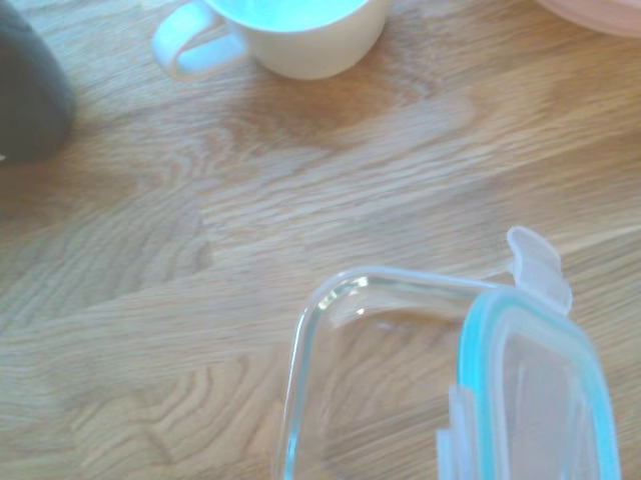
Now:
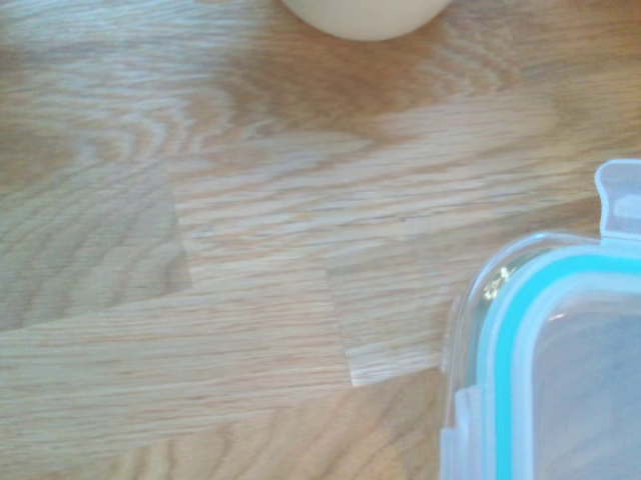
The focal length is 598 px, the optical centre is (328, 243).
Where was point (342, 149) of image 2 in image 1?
[309, 159]
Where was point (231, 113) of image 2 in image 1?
[232, 143]
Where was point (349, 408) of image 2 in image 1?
[326, 340]
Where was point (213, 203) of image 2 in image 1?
[224, 207]
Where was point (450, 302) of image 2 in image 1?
[396, 261]
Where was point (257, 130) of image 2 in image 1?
[251, 153]
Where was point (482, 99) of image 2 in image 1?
[413, 107]
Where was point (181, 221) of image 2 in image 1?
[205, 221]
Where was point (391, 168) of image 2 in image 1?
[346, 168]
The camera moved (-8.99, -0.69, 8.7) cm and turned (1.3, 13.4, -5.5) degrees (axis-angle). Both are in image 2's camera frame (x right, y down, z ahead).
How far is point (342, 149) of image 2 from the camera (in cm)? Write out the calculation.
Same point in image 1: (309, 159)
Lens distortion: small
Without the rotation = (309, 159) rotated by (-1.3, -13.4, 5.5) degrees = (174, 162)
Parallax in x = 174 − 342 = -168 px
Pixels from centre = 174 − 328 = -154 px
Depth = (focal length × move right − pixels from centre × move ahead) ÷ parallax = (598 × (-8.99) − (-154) × 8.7) ÷ (-168) = (-5376.02 − (-1339.8)) ÷ (-168) = -4036.22 ÷ (-168) = 24.0 cm
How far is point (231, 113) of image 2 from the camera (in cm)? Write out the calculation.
Same point in image 1: (232, 143)
Lens distortion: small
Without the rotation = (232, 143) rotated by (-1.3, -13.4, 5.5) degrees = (91, 134)
Parallax in x = 91 − 231 = -140 px
Pixels from centre = 91 − 328 = -237 px
Depth = (focal length × move right − pixels from centre × move ahead) ÷ parallax = (598 × (-8.99) − (-237) × 8.7) ÷ (-140) = (-5376.02 − (-2061.9)) ÷ (-140) = -3314.12 ÷ (-140) = 23.7 cm
